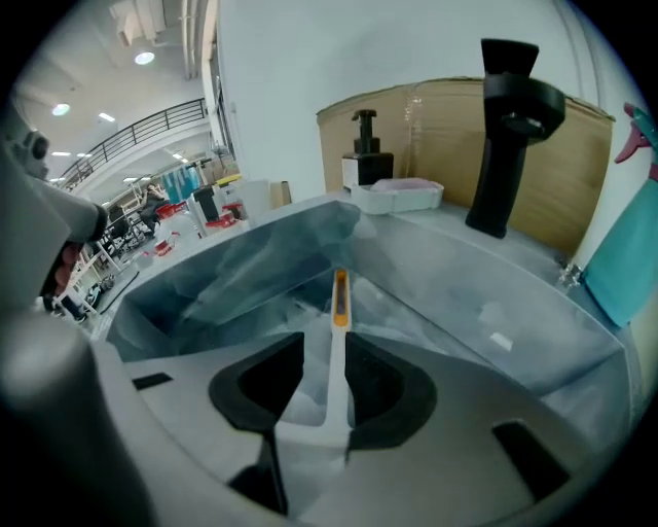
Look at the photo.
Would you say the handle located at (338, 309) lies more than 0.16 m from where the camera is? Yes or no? Yes.
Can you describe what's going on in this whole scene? A gripper with black-padded jaws holds a white object with an orange tip over a grey basin. Around the basin are a black pump bottle, a soap dish, a black stand-like object, a teal bottle and a sheet of cardboard against the wall. In the background on the left is a large indoor space with ceiling lights and a railed upper level.
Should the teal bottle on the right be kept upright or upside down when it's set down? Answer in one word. Upright
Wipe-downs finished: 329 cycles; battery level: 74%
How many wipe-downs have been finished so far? 329 cycles
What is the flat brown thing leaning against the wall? A piece of cardboard
